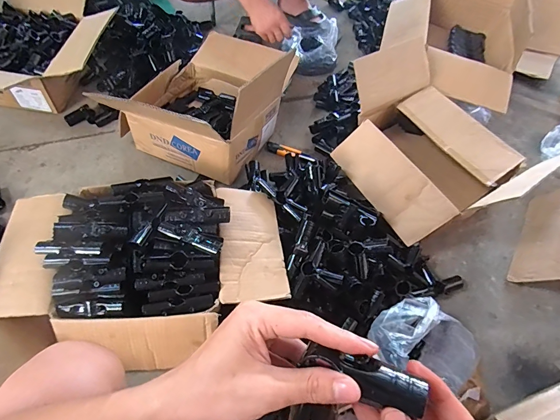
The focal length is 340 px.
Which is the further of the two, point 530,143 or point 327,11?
point 327,11

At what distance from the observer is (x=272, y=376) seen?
22.7 centimetres

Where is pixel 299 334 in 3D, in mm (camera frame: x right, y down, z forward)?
(13, 86, 240)

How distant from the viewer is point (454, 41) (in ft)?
4.299

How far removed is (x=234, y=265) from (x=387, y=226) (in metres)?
0.401

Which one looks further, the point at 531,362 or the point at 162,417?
the point at 531,362

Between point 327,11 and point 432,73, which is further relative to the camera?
point 327,11

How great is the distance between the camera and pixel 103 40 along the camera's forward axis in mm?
1117

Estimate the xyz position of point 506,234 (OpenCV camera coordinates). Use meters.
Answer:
(0.581, 0.065, 0.956)

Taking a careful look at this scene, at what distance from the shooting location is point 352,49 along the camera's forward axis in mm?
1323

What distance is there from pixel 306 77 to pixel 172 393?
1146 millimetres

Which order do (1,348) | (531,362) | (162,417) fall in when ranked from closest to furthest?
(162,417) < (1,348) < (531,362)

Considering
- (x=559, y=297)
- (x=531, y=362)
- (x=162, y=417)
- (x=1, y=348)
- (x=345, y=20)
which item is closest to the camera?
(x=162, y=417)

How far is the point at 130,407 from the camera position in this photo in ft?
0.735

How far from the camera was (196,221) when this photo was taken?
2.187 feet

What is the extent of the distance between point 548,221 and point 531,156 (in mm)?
254

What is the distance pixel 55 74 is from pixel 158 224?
0.631 meters

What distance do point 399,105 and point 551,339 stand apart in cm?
66.4

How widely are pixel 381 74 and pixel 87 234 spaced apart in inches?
31.37

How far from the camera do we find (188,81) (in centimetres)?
101.9

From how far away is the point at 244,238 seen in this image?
708 mm

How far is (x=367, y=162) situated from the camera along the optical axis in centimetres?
87.5

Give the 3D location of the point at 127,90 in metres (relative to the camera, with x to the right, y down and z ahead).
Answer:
(-0.477, -0.372, 1.014)
